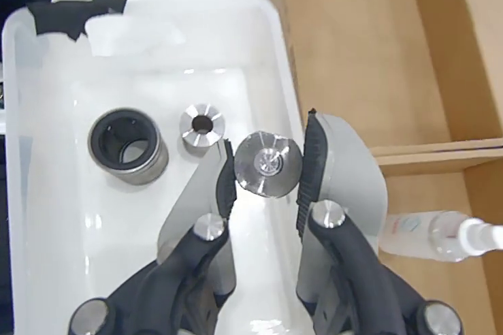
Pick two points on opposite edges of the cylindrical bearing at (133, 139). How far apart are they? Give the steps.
Physical size ≈ 4.9 cm
Endpoints: (113, 174), (147, 116)
Size in the image = √((147 − 113)² + (174 − 116)²) = 67 px
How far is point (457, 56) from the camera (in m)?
0.363
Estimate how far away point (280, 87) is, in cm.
25.4
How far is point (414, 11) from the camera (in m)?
0.412
